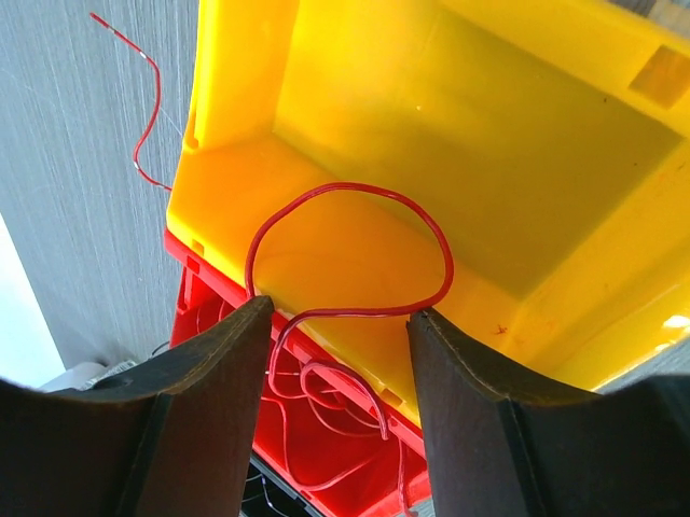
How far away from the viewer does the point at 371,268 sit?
0.164 meters

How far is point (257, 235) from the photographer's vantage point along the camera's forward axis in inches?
6.12

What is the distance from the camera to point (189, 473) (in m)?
0.074

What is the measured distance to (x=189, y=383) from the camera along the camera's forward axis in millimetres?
75

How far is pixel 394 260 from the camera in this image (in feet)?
0.560

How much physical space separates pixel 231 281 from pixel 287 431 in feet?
0.351

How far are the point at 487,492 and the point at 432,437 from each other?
39 millimetres

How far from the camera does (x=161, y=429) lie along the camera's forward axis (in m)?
0.062

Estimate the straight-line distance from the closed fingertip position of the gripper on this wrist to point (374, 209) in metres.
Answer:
0.057

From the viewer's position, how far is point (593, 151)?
13.8cm

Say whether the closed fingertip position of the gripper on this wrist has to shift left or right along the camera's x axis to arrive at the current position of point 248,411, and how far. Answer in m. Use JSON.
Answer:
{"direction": "left", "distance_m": 0.025}

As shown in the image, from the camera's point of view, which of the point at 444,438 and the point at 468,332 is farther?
the point at 468,332

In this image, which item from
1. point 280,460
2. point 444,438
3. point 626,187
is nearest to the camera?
point 444,438

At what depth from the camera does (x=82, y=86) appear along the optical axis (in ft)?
0.942

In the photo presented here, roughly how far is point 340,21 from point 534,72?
7.6 centimetres

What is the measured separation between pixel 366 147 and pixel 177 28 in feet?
0.399

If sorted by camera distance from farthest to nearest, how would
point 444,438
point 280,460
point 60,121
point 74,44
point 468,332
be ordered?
1. point 60,121
2. point 74,44
3. point 280,460
4. point 468,332
5. point 444,438

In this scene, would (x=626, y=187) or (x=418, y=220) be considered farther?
(x=418, y=220)

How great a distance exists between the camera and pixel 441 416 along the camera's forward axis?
10.0 cm

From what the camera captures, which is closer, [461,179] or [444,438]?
[444,438]

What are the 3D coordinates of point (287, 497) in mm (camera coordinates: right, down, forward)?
(-33, 134, 235)

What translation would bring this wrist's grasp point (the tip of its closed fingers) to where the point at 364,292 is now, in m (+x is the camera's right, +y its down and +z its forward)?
(0.010, -0.005, 0.007)

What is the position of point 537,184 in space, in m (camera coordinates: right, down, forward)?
(0.070, -0.027, 0.153)

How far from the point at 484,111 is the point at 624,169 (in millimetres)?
50

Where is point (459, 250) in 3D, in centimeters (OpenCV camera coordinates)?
(4.9, -0.3, 18.3)

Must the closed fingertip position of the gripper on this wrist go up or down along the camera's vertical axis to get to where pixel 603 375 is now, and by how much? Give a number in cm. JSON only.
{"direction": "down", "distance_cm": 1.8}

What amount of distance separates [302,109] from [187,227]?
0.077m
